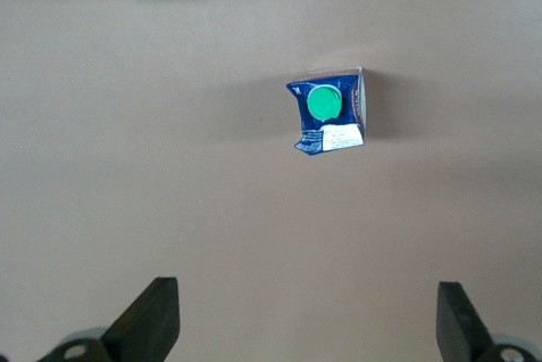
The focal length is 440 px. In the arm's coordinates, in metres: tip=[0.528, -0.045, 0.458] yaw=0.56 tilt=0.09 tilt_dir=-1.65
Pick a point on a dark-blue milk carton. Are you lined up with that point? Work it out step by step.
Dark-blue milk carton: pixel (331, 97)
Spot straight below the gripper: (347, 129)
Offset right in the image ≈ -0.007 m
Offset up in the image ≈ 0.060 m
Image right, in the arm's axes = (cos(yaw), sin(yaw)) = (cos(0.56), sin(0.56)) = (0.847, 0.531)
Image up, in the arm's axes = (-sin(yaw), cos(yaw)) = (-0.531, 0.847)
Move = offset right × image right + offset up × image up = -0.007 × (0.847, 0.531) + 0.060 × (-0.531, 0.847) = (-0.038, 0.047) m
Goal = tip + move = (0.528, -0.045) + (-0.038, 0.047) = (0.490, 0.002) m
Distance to move = √((-0.038)² + 0.047²) = 0.060 m
Lined up (within 0.02 m)? 0.060 ≥ 0.02, so no
